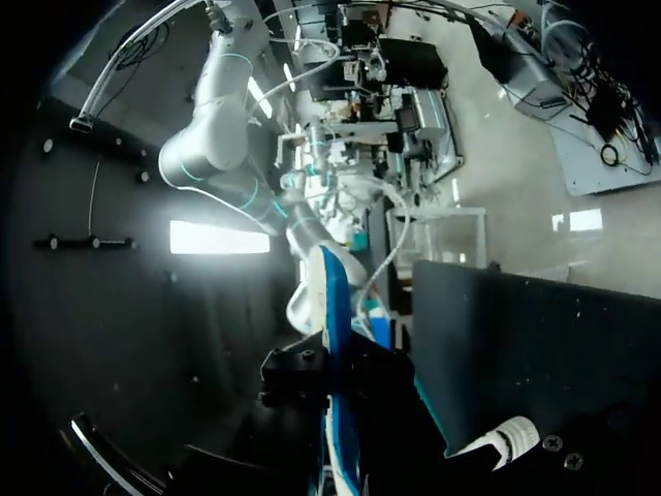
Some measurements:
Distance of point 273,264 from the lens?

521 cm

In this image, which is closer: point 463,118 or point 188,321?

point 463,118

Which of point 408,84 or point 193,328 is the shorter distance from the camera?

point 408,84

